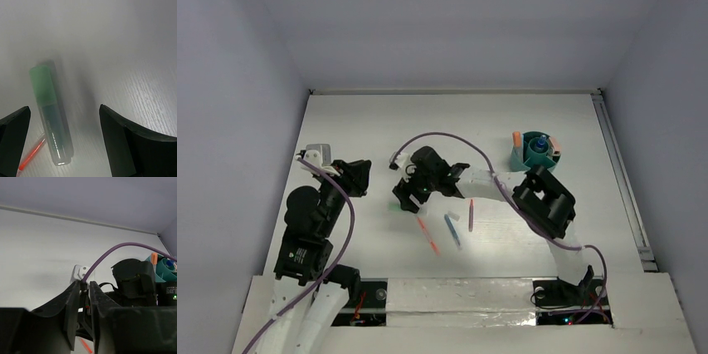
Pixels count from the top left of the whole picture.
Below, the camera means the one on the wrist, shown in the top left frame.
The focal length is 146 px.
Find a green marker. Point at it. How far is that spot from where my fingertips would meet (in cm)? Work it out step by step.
Where the fingertips would meet: pixel (64, 108), depth: about 14.9 cm
Green marker: pixel (50, 125), depth: about 16.5 cm
Forward = object depth - fingertip depth = 16.5 - 14.9 = 1.6 cm
Right of the fingertips: about -1.7 cm
Down from the fingertips: about 2.2 cm
Distance = sqrt(forward^2 + right^2 + down^2) = sqrt(1.6^2 + (-1.7)^2 + 2.2^2) = 3.2 cm
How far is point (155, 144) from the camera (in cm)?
5.2
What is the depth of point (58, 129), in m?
0.167
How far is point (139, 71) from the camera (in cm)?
15.8
